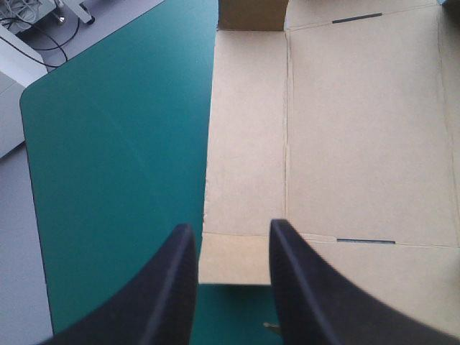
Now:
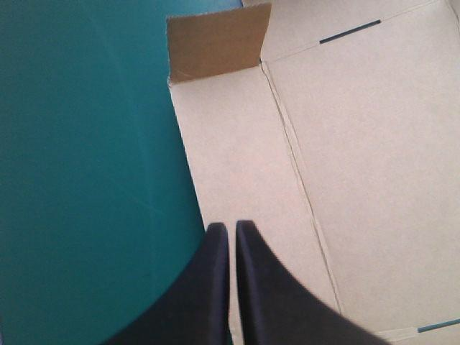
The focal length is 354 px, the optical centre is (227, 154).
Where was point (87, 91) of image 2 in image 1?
[124, 192]
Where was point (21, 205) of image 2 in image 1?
[77, 290]
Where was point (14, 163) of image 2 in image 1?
[71, 257]
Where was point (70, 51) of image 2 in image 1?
[111, 165]
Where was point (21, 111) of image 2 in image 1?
[77, 215]
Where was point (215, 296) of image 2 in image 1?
on the gripper
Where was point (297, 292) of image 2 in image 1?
on the gripper
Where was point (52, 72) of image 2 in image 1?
[99, 182]
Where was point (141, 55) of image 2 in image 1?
[162, 159]
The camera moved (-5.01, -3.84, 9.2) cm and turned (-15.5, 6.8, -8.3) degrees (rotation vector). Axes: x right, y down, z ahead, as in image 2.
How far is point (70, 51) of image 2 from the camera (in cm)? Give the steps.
In image 1: (111, 165)
Lens distortion: small
Corrected for the turn = (111, 165) rotated by (15.5, -6.8, 8.3) degrees = (64, 44)
Parallax in y = 44 − 51 = -7 px, too small to triangulate
Estimated depth ≈ 41.0 cm
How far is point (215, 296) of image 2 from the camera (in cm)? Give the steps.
In image 1: it moves with the camera, so can't triangulate
Estimated depth ≈ 7.5 cm
